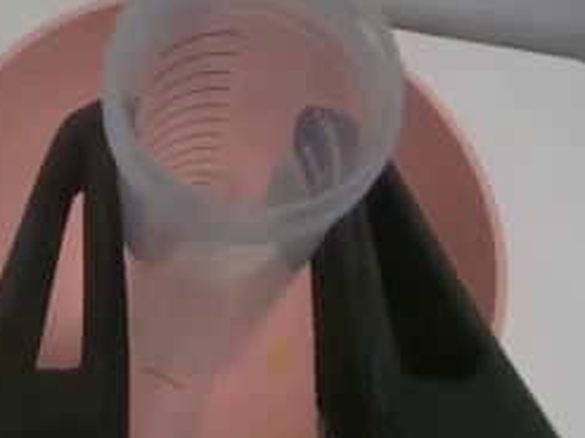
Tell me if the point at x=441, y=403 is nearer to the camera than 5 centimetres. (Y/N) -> N
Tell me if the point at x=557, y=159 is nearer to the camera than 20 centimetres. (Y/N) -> N
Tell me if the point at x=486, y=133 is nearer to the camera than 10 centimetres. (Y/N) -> N
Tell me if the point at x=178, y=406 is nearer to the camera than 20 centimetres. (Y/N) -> N
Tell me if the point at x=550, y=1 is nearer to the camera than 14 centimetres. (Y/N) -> N
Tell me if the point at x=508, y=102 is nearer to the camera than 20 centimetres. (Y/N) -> N
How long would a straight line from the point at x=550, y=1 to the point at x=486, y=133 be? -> approx. 6 centimetres
